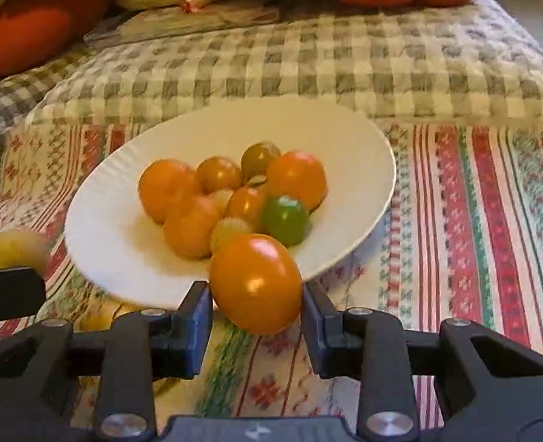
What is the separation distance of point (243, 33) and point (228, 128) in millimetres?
147

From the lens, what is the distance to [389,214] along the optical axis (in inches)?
11.25

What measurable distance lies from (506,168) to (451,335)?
0.25 meters

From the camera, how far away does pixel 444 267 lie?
249 mm

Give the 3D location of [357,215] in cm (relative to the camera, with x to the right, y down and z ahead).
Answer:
(4.6, -0.3, 24.0)

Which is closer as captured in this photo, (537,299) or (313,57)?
(537,299)

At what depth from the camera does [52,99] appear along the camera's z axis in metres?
0.41

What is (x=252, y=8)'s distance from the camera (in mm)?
475

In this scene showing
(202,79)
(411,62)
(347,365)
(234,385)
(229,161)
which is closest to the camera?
(347,365)

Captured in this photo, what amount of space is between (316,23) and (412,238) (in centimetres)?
25.9

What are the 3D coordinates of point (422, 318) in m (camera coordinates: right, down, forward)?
(0.080, 0.052, 0.226)

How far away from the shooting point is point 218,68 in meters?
0.38

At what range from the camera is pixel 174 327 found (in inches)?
4.24

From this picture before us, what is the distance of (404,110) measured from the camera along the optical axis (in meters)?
0.33

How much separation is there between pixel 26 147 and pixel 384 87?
342mm

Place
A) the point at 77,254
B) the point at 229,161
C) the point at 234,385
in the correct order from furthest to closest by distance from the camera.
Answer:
the point at 229,161 → the point at 77,254 → the point at 234,385

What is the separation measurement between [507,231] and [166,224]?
21.3cm

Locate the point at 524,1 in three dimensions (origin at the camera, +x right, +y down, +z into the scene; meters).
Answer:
(1.224, -1.015, 1.714)

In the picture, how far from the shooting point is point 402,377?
0.07m

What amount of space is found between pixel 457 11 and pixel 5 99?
1.725 feet

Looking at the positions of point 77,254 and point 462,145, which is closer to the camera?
point 77,254

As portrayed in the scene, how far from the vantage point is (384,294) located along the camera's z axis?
0.24 metres

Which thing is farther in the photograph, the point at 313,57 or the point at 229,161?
the point at 313,57
